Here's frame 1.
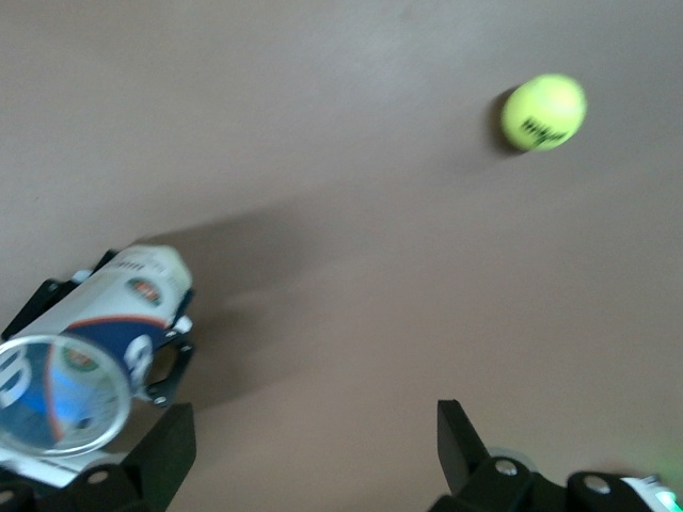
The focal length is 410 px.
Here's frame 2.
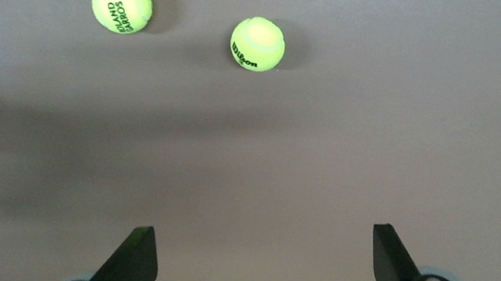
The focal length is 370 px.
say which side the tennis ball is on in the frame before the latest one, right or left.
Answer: right
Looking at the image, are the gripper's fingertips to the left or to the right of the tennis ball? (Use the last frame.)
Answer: right
